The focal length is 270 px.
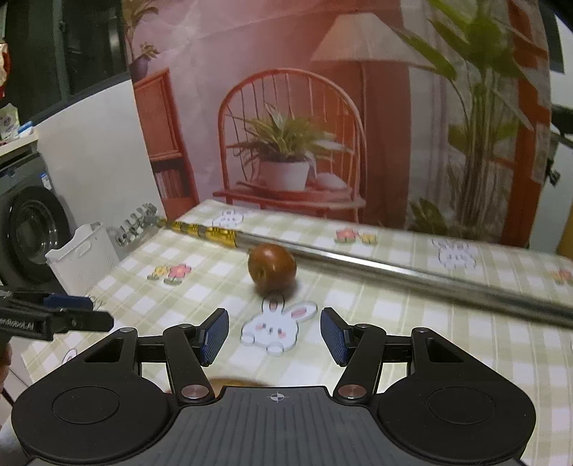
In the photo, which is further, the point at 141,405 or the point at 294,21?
the point at 294,21

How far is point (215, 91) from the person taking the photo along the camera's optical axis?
2.385 feet

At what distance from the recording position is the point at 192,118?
813 millimetres

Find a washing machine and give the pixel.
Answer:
(32, 229)

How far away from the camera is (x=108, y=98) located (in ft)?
3.651

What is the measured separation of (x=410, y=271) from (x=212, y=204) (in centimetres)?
58.5

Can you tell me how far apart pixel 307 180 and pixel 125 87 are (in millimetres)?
1208

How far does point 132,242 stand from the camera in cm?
69.3

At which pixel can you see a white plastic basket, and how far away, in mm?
(86, 258), 1145 mm

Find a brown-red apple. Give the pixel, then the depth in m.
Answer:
(272, 266), 0.396 m

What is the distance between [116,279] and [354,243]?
0.509 metres

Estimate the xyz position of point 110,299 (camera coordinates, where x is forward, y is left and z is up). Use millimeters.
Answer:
(454, 331, -95)

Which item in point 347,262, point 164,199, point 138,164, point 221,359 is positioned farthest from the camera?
point 138,164

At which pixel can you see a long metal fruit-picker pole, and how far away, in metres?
(393, 266), 0.391 metres

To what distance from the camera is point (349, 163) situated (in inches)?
28.46

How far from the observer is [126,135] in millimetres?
1262

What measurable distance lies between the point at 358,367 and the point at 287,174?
2.615 feet

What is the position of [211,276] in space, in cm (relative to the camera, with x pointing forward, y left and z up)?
(48.3, 12.1, -4.6)

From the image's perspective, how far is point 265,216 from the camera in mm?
660

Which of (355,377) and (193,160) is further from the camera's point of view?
(193,160)

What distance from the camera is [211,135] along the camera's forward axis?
82.8 cm
